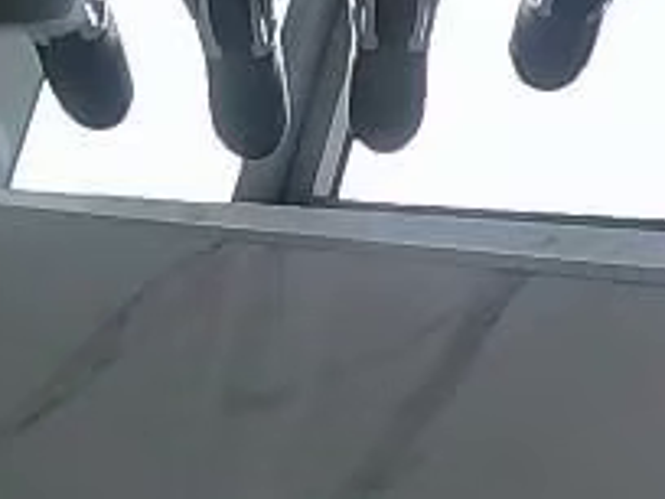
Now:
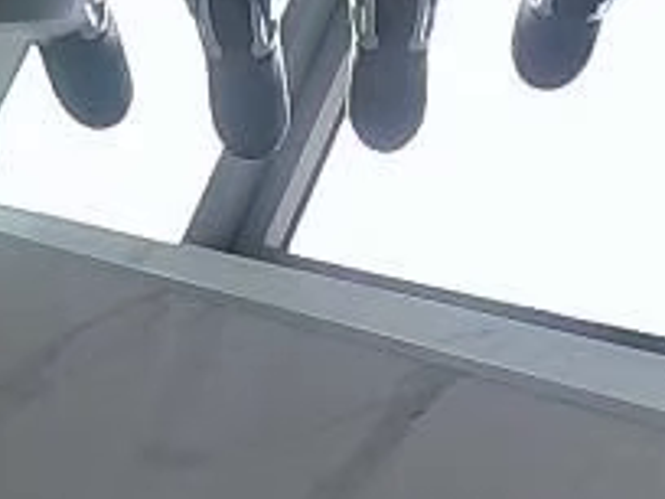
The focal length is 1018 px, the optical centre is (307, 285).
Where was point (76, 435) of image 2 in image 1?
[156, 393]
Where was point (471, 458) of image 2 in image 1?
[554, 354]
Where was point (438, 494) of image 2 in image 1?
[525, 394]
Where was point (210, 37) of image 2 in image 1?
on the gripper
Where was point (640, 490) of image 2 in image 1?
out of view
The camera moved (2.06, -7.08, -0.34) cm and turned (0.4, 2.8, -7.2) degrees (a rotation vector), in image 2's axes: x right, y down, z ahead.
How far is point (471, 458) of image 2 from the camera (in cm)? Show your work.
Match in image 1: (554, 354)
Lens distortion: small
With the camera's turn undone = (554, 354) rotated by (-0.4, -2.8, 7.2) degrees = (491, 387)
Shift in y = 387 − 458 = -71 px
Pixels from centre = 387 − 285 = 102 px
Depth = (focal length × move down − pixels from centre × move ahead) / shift = (1018 × (-7.08) − 102 × (-0.34)) / (-71) = (-7207.44 − (-34.68)) / (-71) = -7172.76 / (-71) = 101.0 cm
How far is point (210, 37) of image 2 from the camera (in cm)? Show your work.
Match in image 1: it moves with the camera, so can't triangulate
Depth by eye ≈ 16.0 cm
